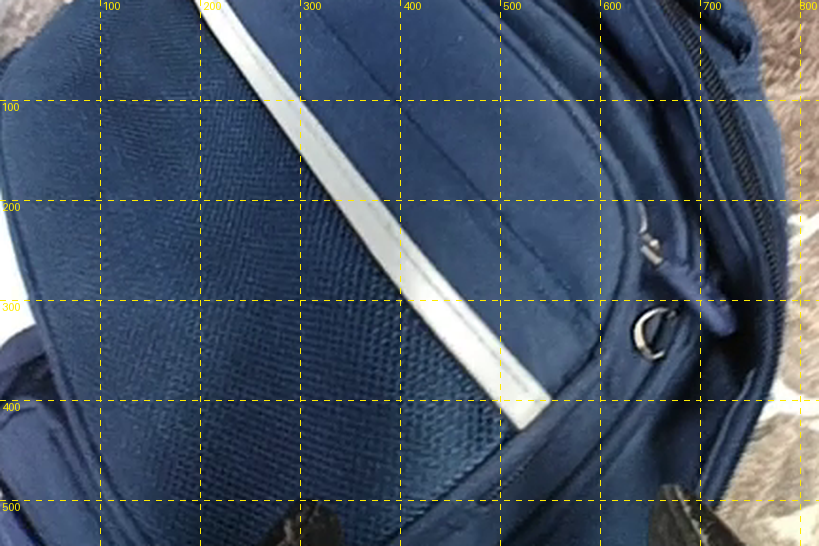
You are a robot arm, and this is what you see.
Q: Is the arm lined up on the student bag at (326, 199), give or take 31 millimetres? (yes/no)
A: No
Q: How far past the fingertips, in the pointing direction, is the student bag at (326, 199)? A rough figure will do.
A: 78 millimetres
